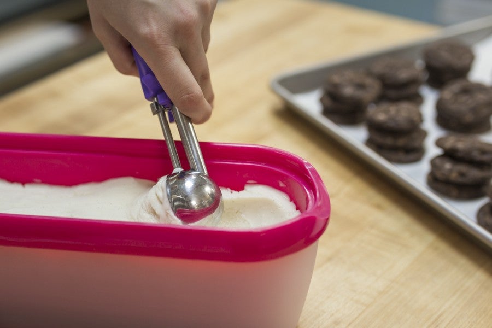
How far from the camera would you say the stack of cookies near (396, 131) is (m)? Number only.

0.978

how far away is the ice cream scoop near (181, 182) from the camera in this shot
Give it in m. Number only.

0.670

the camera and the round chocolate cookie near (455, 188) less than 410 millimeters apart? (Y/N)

N

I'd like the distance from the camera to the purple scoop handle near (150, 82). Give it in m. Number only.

0.706

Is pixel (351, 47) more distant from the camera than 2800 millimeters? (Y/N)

N

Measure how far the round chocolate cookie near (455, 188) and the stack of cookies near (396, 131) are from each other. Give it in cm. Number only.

10.8

